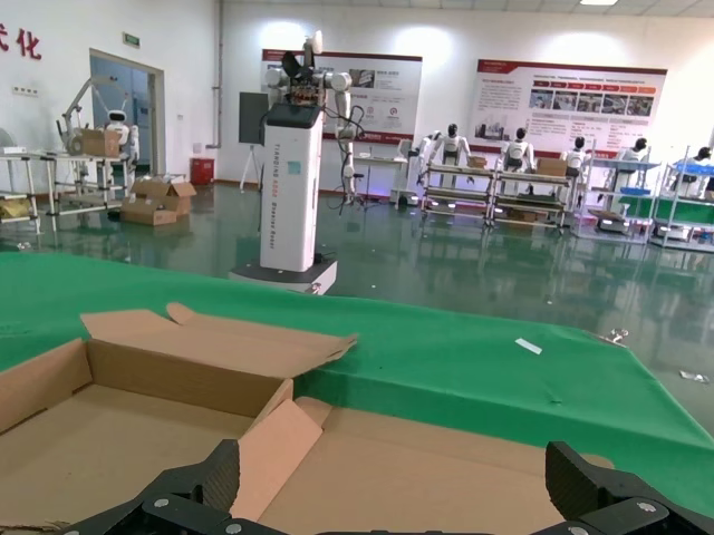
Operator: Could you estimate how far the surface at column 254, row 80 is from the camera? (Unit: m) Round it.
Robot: 6.55 m
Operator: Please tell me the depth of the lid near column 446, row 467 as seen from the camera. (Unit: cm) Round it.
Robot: 40 cm
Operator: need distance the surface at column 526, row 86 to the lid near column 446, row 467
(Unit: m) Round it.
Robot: 6.60 m
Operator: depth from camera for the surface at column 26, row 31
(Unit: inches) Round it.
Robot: 172 in
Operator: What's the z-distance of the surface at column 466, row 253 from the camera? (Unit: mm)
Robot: 4415 mm
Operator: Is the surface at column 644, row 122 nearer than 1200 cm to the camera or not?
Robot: yep
